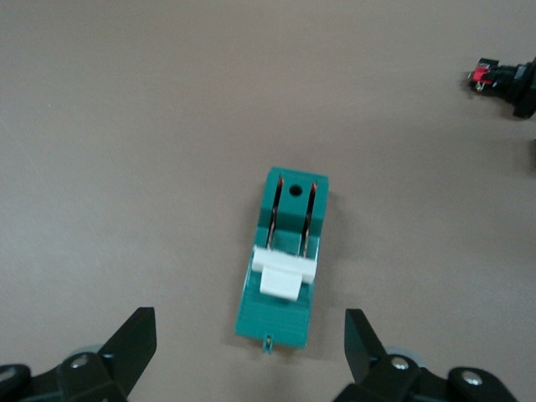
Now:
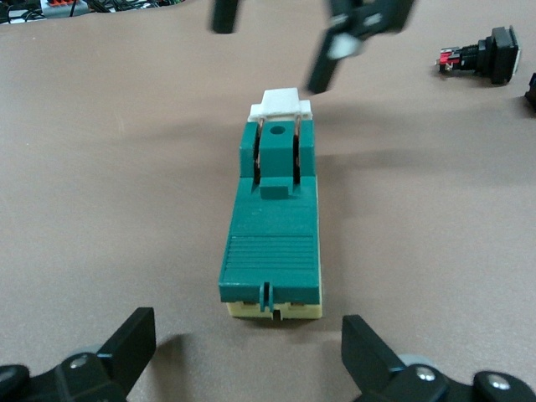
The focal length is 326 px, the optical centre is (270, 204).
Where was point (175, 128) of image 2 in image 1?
[196, 113]
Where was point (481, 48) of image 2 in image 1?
[517, 75]
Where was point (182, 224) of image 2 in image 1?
[203, 237]
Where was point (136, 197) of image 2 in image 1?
[161, 198]
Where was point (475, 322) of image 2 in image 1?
hidden
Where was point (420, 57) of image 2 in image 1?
[458, 55]
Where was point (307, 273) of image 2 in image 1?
[299, 333]
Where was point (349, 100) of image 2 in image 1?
[371, 108]
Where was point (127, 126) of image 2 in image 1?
[148, 98]
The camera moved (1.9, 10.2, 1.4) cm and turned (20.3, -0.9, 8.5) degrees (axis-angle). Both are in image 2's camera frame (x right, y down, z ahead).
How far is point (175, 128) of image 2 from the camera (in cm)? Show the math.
In image 1: (196, 113)
Lens distortion: small
Without the rotation = (196, 113) rotated by (-20.3, 0.9, -8.5) degrees = (200, 242)
Parallax in y = 242 - 128 = 114 px
Pixels from centre = 242 - 204 = 38 px
Depth = (focal length × move down - pixels from centre × move ahead) / parallax = (326 × 10.2 - 38 × 1.4) / 114 = (3325.2 - 53.2) / 114 = 3272 / 114 = 28.7 cm
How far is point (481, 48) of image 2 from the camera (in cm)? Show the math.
In image 1: (517, 75)
Lens distortion: small
Without the rotation = (517, 75) rotated by (-20.3, 0.9, -8.5) degrees = (491, 164)
Parallax in y = 164 - 48 = 116 px
Pixels from centre = 164 - 204 = -40 px
Depth = (focal length × move down - pixels from centre × move ahead) / parallax = (326 × 10.2 - (-40) × 1.4) / 116 = (3325.2 - (-56)) / 116 = 3381.2 / 116 = 29.1 cm
